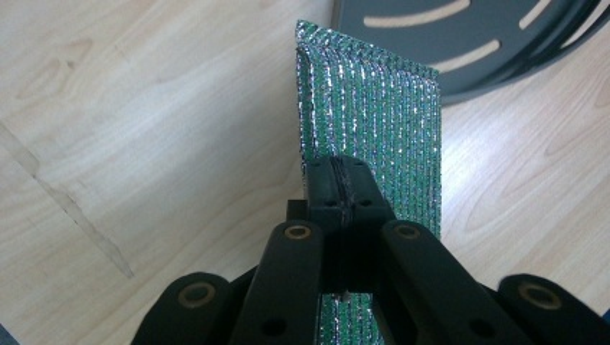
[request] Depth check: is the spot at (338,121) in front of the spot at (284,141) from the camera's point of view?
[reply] yes
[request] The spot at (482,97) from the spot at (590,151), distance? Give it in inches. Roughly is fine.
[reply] 4 inches
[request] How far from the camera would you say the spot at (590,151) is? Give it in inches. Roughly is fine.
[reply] 10 inches
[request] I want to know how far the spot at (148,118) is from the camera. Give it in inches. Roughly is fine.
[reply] 8 inches
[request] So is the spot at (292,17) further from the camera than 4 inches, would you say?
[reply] yes
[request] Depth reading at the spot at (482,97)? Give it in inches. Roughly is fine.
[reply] 9 inches
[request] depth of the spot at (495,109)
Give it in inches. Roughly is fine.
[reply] 9 inches
